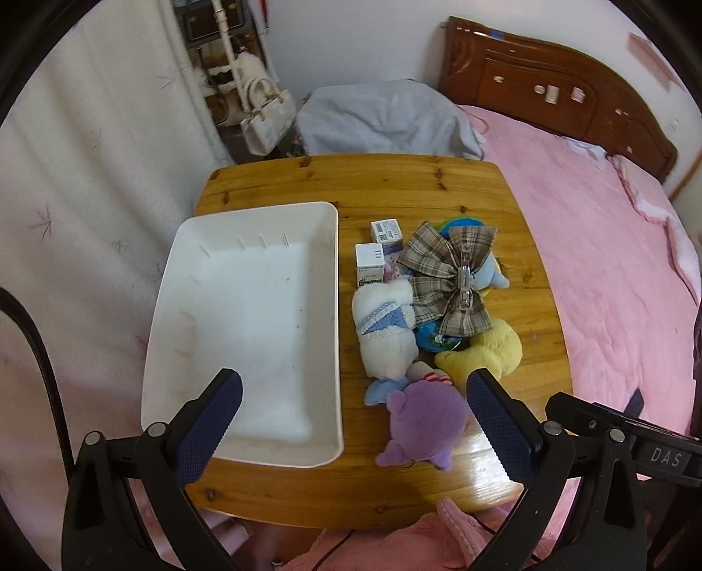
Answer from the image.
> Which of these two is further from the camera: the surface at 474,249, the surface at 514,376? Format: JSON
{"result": "surface at 514,376"}
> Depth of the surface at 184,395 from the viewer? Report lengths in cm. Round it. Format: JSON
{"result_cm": 30}
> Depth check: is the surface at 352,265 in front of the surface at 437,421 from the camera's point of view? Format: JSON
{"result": false}
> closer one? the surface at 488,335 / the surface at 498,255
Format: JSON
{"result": "surface at 488,335"}
